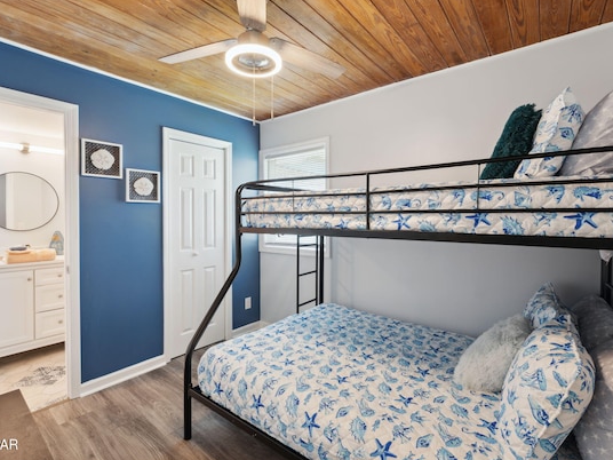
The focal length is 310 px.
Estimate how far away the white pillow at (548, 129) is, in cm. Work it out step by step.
Endpoints: (569, 86), (528, 178)
Physical size ~ 41.1 cm
Apparent size = sqrt((569 - 528)**2 + (178 - 86)**2) = 101 px
Depth = focal length * physical size / apparent size = 310 * 41.1 / 101 = 126.1 cm
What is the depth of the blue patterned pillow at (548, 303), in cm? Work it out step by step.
Endpoints: (524, 315), (558, 296)
Physical size ~ 20.1 cm
Apparent size = sqrt((558 - 524)**2 + (315 - 296)**2) = 39 px
Depth = focal length * physical size / apparent size = 310 * 20.1 / 39 = 159.8 cm
